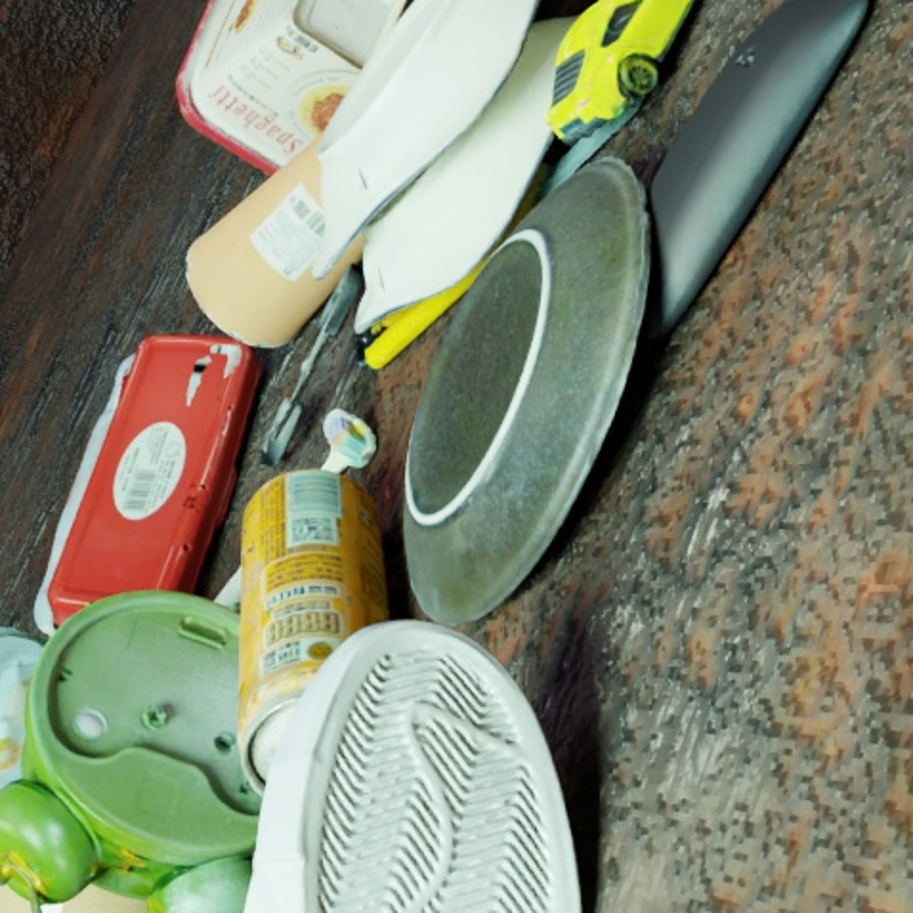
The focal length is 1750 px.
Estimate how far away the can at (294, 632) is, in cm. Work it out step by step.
Endpoints: (262, 486), (262, 787)
Actual size ≈ 11.5 cm
Apparent size = 787 - 486 = 301 px
Distance from the camera = focal length * actual size / apparent size = 1750 * 11.5 / 301 = 66.9 cm
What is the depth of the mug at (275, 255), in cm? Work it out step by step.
Endpoints: (316, 136), (251, 346)
Actual size ≈ 11.9 cm
Apparent size = sqrt((316 - 251)^2 + (346 - 136)^2) = 220 px
Distance from the camera = focal length * actual size / apparent size = 1750 * 11.9 / 220 = 94.7 cm
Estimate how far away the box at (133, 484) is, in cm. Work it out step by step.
Endpoints: (158, 335), (47, 635)
Actual size ≈ 18.1 cm
Apparent size = sqrt((158 - 47)^2 + (635 - 335)^2) = 320 px
Distance from the camera = focal length * actual size / apparent size = 1750 * 18.1 / 320 = 99.0 cm
